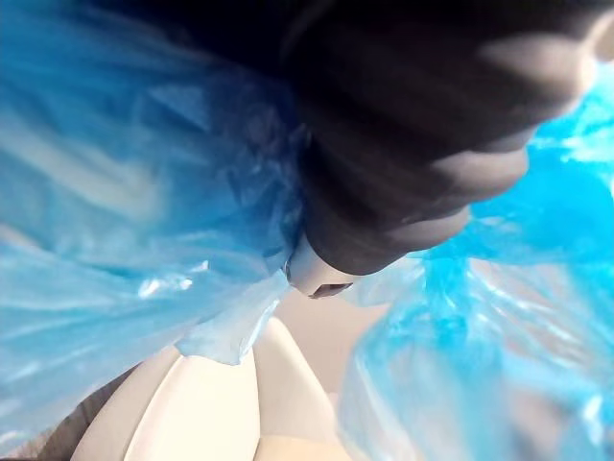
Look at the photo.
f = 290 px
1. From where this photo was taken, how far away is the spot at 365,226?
Approx. 71 mm
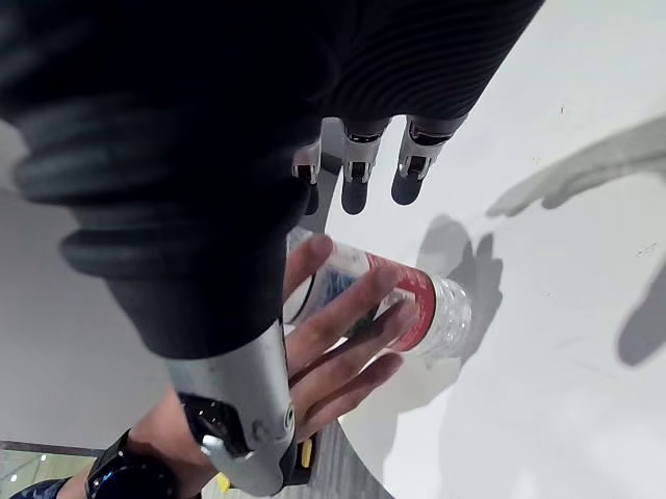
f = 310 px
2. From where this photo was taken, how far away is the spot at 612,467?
Approx. 117 mm
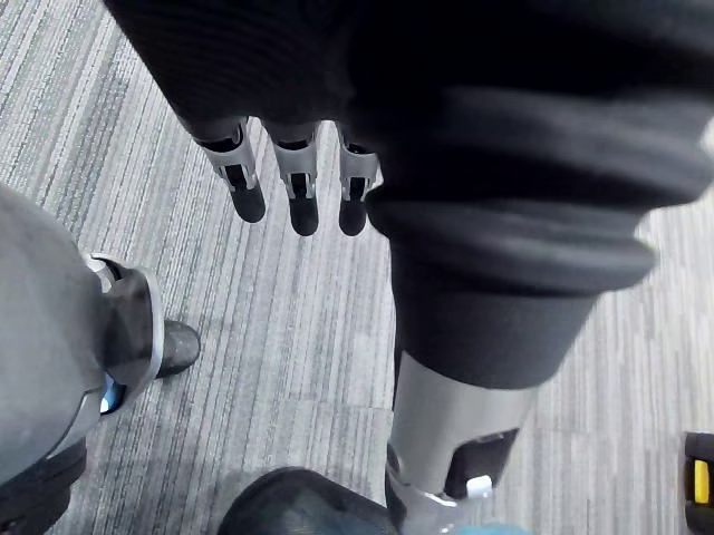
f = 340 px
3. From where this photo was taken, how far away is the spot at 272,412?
Approx. 429 mm
